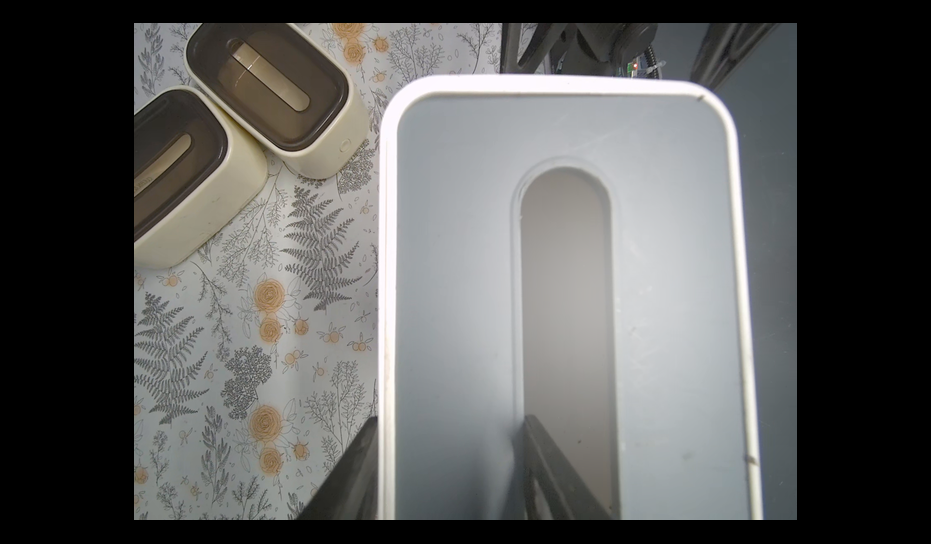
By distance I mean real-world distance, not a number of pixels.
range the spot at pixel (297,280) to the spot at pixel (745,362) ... 39 cm.
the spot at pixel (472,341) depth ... 9 cm.
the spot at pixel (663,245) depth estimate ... 9 cm.
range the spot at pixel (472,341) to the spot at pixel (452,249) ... 3 cm.
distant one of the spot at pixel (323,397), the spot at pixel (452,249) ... The spot at pixel (323,397).
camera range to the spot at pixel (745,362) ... 10 cm.
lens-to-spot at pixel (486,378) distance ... 9 cm.
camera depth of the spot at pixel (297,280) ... 34 cm.
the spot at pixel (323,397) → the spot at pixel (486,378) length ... 32 cm.
